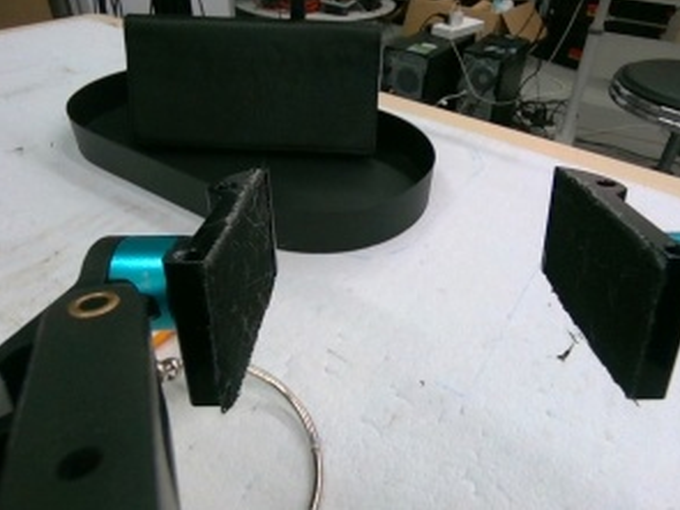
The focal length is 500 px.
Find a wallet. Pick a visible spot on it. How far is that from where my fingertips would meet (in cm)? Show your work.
Where the fingertips would meet: pixel (410, 261), depth ≈ 11.2 cm
Wallet: pixel (240, 84), depth ≈ 36.7 cm
Ahead = object depth - fingertip depth = 36.7 - 11.2 = 25.5 cm
Right of the fingertips ≈ -10.4 cm
Down from the fingertips ≈ -11.5 cm
Straight-line distance = √(ahead² + right² + down²) = √(25.5² + (-10.4)² + (-11.5)²) = 29.8 cm
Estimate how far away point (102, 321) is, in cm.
6.5
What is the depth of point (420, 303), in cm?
26.4
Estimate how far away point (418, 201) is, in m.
0.312
